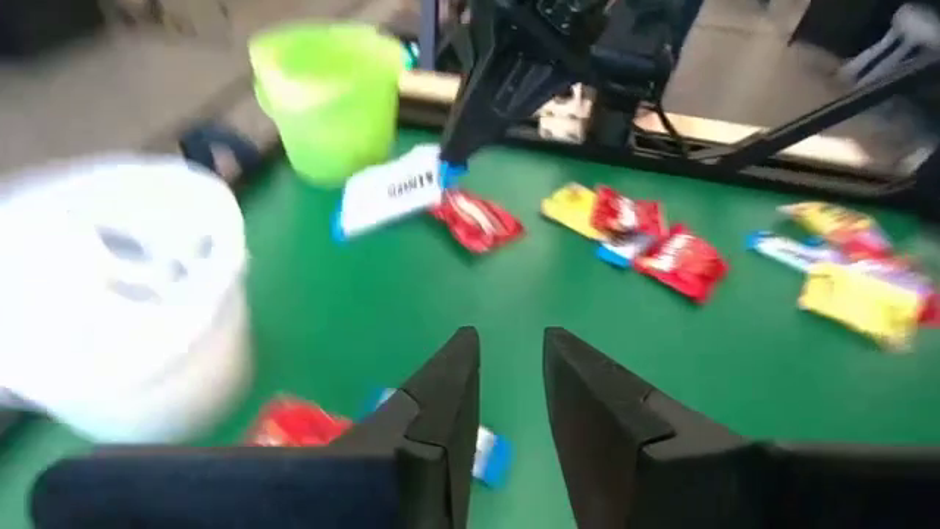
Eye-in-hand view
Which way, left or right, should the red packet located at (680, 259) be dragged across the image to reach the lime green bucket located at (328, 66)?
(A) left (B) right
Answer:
(A)
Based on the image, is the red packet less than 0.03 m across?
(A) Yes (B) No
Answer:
(B)
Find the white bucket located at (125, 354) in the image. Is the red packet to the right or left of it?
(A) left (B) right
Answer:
(B)
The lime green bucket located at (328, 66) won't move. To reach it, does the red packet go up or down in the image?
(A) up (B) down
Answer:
(A)
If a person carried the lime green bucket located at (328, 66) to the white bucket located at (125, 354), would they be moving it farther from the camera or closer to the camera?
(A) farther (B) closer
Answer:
(B)
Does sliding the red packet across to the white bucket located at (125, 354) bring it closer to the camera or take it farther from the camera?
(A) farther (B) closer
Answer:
(B)
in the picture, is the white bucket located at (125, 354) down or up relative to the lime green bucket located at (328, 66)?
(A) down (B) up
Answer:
(A)
